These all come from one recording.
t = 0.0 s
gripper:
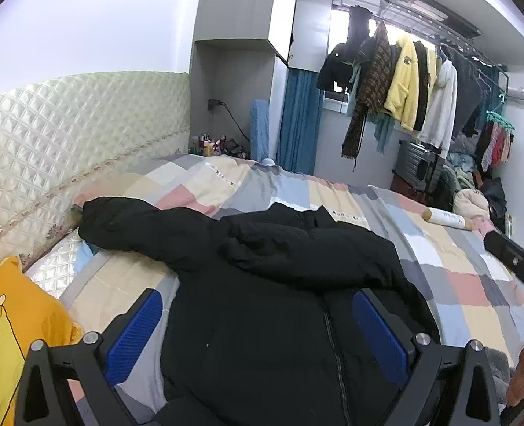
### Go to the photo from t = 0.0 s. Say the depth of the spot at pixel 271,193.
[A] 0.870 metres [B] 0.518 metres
[A]

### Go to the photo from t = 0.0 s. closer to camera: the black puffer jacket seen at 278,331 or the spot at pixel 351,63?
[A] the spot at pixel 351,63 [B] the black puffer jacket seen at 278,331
[B]

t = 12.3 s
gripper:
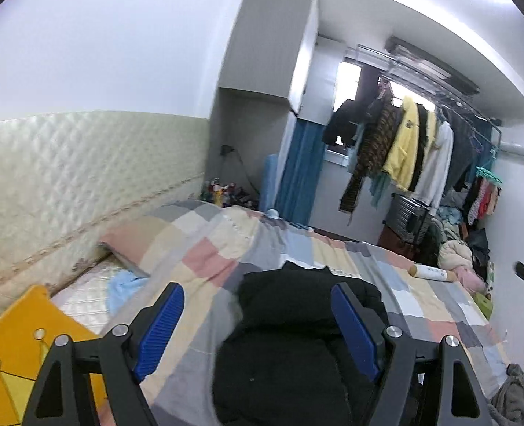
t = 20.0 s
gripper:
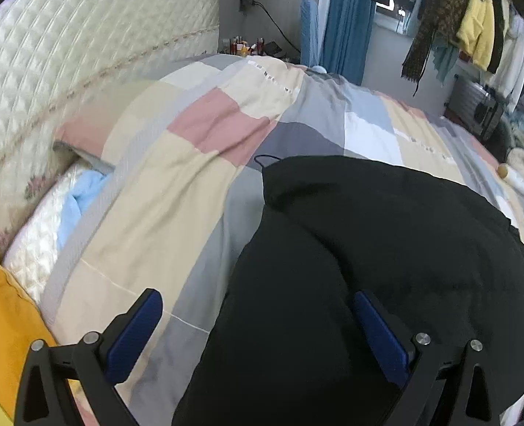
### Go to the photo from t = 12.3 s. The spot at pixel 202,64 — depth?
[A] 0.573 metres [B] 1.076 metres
[B]

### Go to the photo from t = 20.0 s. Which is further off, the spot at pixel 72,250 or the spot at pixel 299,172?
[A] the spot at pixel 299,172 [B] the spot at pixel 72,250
[B]

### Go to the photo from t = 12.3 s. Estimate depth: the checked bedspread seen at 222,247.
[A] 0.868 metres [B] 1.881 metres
[A]

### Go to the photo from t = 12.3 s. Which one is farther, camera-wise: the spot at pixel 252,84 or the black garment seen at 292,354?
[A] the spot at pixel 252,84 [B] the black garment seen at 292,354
[A]

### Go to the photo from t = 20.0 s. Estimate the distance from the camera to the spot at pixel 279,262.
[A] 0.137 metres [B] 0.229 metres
[A]

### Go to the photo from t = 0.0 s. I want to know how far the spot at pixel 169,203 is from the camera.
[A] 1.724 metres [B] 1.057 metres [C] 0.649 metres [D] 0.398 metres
[C]

